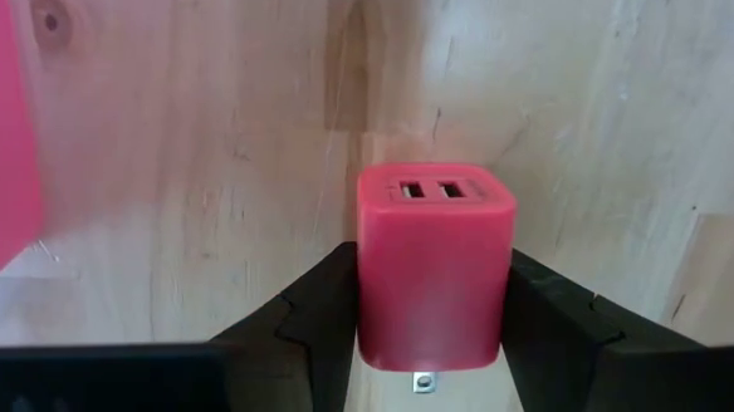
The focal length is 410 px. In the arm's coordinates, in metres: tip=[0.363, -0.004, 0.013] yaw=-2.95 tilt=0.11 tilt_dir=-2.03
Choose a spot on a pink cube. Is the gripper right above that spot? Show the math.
Pink cube: pixel (436, 273)
Where the gripper would land: (425, 260)
Offset right in the picture ≈ -0.001 m
Offset up in the picture ≈ 0.008 m, ignoring height (the point only appears below the landing spot because of the viewpoint)
Picture right, in the arm's axes = (cos(yaw), sin(yaw)) = (cos(-2.95), sin(-2.95)) = (-0.982, -0.190)
Picture up, in the arm's axes = (-sin(yaw), cos(yaw)) = (0.190, -0.982)
Move = offset right × picture right + offset up × picture up = -0.001 × (-0.982, -0.190) + 0.008 × (0.190, -0.982) = (0.003, -0.008) m
Goal = tip + move = (0.363, -0.004) + (0.003, -0.008) = (0.366, -0.012) m
Distance to move = √(0.003² + (-0.008)²) = 0.009 m
Lined up (within 0.02 m)? 0.009 < 0.02, so yes
